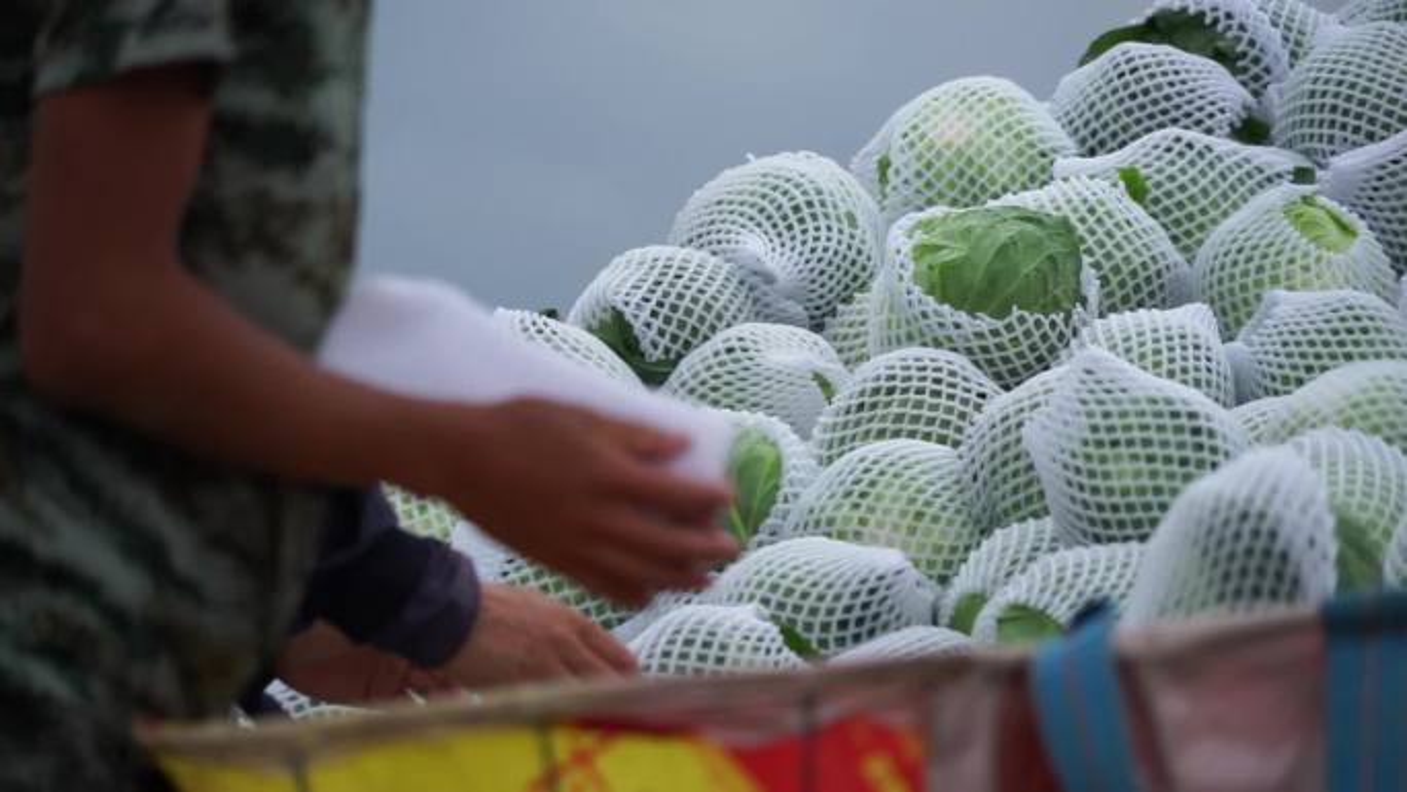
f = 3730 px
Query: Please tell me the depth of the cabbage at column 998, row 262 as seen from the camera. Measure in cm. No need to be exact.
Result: 311
